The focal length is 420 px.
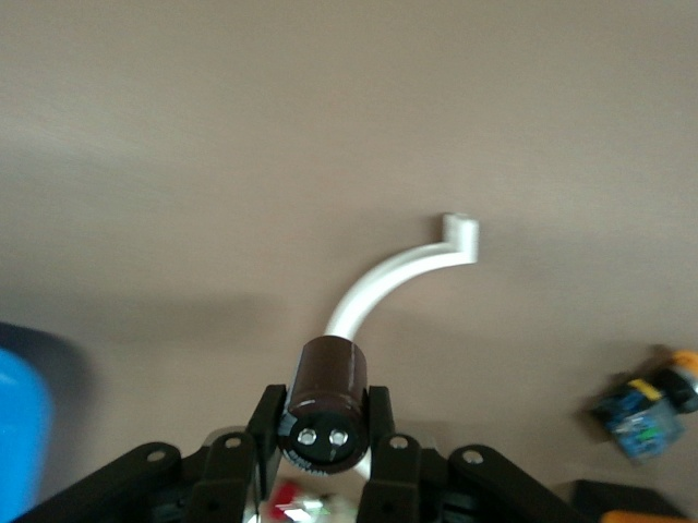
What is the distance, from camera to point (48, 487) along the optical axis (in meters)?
0.251

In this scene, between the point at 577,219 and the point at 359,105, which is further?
the point at 577,219

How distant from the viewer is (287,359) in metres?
0.259

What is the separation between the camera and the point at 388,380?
0.880 feet

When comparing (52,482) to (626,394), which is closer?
(52,482)

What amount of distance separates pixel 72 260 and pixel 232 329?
97mm

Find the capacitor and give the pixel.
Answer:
(327,398)

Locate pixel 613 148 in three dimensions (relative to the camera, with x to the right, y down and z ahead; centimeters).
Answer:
(16.4, -7.4, 26.4)

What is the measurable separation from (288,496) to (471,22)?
0.988ft

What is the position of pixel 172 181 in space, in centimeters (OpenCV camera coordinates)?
(-10.1, -4.8, 23.6)

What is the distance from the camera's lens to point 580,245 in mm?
271

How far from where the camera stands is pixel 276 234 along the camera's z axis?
0.247 meters

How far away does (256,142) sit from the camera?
0.238m

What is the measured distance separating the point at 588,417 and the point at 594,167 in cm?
17.0

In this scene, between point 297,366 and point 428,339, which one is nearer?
point 297,366

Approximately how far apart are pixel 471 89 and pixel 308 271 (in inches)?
5.70

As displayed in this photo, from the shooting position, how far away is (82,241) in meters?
0.235

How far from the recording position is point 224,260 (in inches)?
9.68
